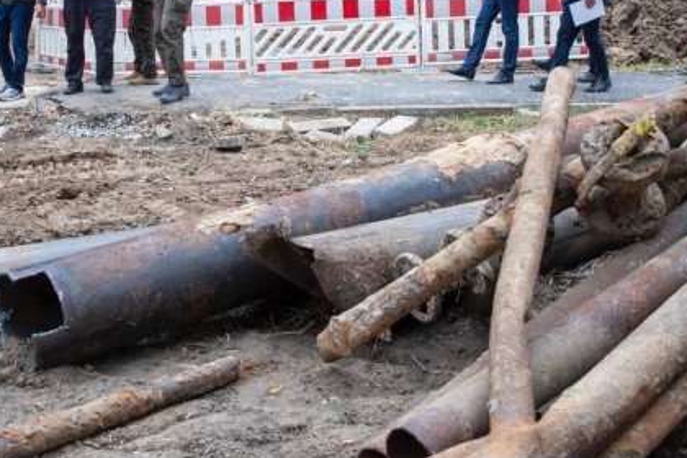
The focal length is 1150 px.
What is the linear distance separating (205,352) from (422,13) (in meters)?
10.3

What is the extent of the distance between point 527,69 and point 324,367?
10.1 metres

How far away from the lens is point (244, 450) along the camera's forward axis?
13.2 ft

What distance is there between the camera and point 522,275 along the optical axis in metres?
3.69

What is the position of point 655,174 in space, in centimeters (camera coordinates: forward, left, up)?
(407, -110, 19)

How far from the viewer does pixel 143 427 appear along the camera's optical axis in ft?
14.0

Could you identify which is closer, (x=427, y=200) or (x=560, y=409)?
(x=560, y=409)

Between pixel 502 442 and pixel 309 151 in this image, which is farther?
pixel 309 151

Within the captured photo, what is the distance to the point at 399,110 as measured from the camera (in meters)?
11.0

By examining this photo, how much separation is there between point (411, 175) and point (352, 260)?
3.32ft

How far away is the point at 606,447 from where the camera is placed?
128 inches

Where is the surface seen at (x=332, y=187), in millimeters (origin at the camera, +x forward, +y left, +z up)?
(5505, 51, 201)

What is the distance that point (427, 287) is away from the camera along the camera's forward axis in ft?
13.2

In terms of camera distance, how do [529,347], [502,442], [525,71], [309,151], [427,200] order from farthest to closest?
1. [525,71]
2. [309,151]
3. [427,200]
4. [529,347]
5. [502,442]

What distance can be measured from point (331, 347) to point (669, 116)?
5.40 feet

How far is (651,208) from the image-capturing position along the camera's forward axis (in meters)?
4.37

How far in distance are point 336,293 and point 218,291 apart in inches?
22.2

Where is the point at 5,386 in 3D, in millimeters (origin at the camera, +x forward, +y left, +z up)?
(4730, 1384, -645)

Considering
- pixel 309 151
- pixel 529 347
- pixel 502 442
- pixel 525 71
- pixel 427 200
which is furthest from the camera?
pixel 525 71

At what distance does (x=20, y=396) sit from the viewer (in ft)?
15.2

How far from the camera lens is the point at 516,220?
399 cm

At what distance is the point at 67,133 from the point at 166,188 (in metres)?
2.68

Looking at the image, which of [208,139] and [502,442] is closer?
[502,442]
